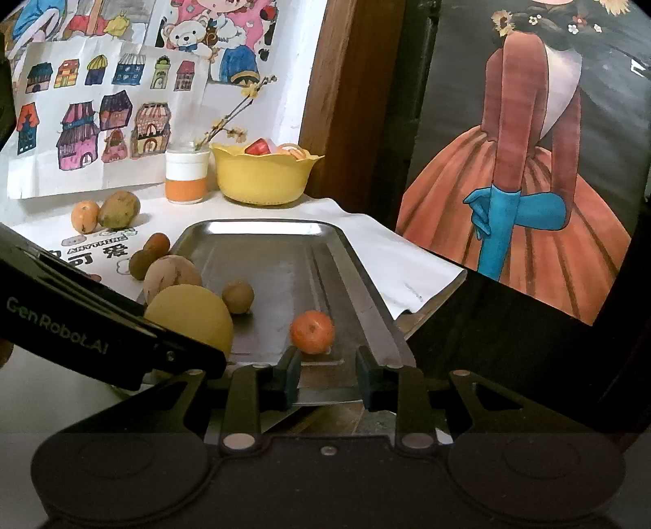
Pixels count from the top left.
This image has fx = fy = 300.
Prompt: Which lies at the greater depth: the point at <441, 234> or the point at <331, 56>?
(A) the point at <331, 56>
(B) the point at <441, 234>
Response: (B) the point at <441, 234>

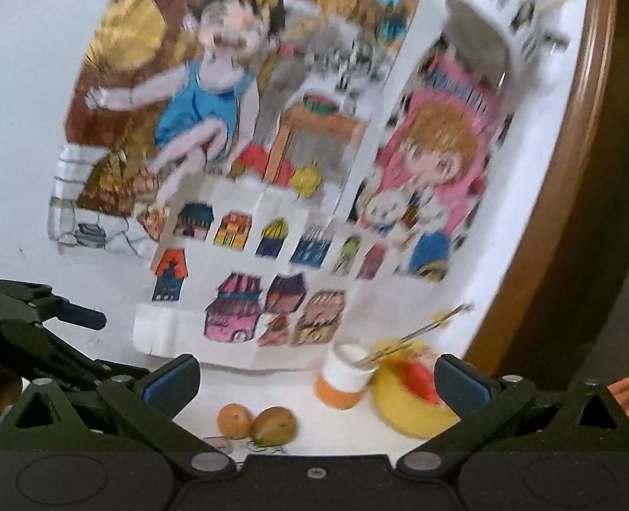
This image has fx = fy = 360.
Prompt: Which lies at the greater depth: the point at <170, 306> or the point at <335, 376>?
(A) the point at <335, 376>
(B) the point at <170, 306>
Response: (A) the point at <335, 376>

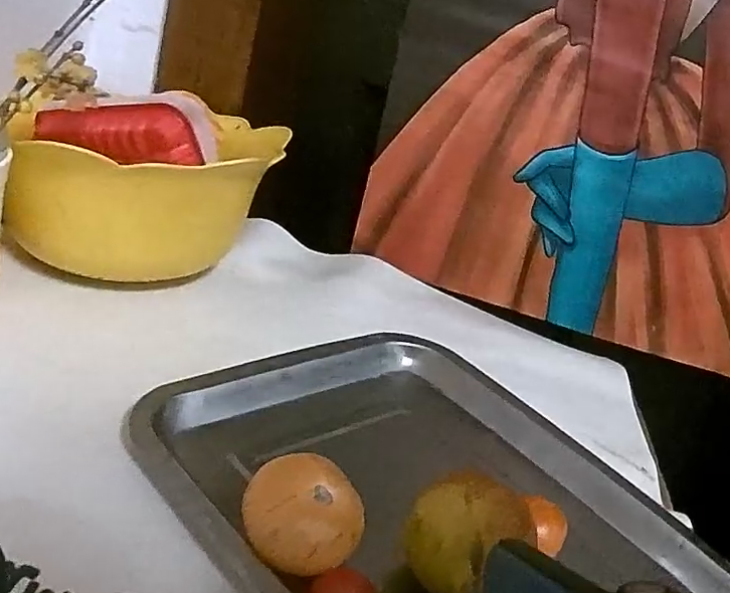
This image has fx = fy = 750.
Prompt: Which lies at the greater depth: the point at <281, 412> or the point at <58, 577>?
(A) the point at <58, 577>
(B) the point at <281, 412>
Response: (B) the point at <281, 412>

